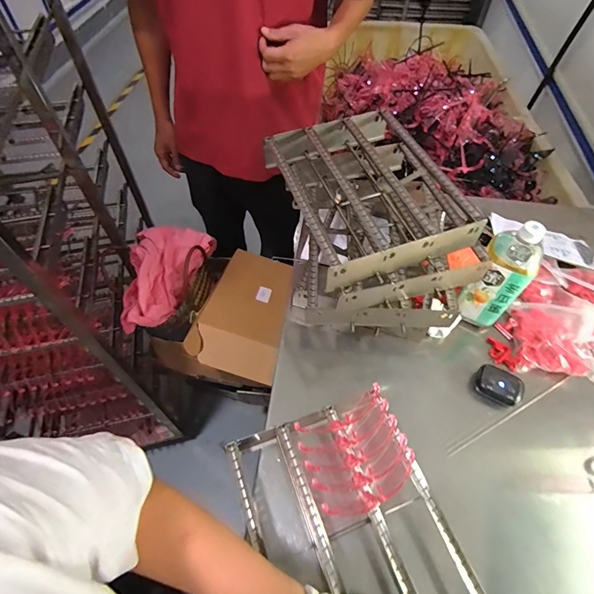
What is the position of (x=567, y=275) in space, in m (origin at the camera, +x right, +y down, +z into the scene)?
(0.504, -0.039, 0.678)

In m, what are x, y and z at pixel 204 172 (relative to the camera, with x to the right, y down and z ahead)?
(-0.272, -0.366, 1.068)

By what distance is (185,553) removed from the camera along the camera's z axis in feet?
1.17

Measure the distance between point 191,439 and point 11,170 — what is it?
1032 mm

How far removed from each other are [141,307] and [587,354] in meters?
0.90

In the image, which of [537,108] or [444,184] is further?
[537,108]

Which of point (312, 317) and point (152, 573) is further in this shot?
point (312, 317)

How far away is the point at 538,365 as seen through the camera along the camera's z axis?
637mm

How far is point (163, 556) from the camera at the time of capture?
35.7cm

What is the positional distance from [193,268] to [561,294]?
817 millimetres

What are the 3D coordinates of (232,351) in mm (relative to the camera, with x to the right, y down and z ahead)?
(-144, 122, 811)

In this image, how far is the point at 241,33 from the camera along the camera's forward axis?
69.2cm

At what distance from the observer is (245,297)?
3.080 ft

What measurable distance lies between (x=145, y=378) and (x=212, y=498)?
0.54m

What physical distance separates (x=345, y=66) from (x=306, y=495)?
67.65 inches

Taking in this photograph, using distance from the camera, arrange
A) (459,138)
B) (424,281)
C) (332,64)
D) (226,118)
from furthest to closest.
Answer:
(332,64) → (459,138) → (226,118) → (424,281)

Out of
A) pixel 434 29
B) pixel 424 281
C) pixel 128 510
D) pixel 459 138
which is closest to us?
pixel 128 510

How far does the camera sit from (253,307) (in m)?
0.92

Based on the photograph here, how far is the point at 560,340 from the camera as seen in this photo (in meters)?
0.64

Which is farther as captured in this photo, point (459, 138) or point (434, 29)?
point (434, 29)

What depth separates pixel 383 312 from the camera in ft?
1.92

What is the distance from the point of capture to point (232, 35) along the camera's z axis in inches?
27.57

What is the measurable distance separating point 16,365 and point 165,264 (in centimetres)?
39.8
